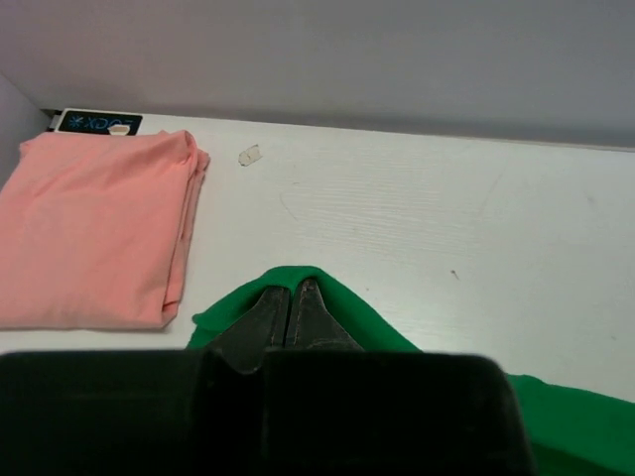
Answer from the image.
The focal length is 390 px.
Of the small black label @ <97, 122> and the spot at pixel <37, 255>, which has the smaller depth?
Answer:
spot at pixel <37, 255>
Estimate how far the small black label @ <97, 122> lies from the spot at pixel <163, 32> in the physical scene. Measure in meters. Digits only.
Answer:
0.179
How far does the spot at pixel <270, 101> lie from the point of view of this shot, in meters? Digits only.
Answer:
0.459
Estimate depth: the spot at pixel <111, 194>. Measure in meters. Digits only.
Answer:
0.415
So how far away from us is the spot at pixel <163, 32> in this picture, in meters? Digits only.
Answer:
0.388
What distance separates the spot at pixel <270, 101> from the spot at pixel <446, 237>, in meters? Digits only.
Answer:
0.255
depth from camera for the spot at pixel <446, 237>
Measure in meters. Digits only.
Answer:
0.407
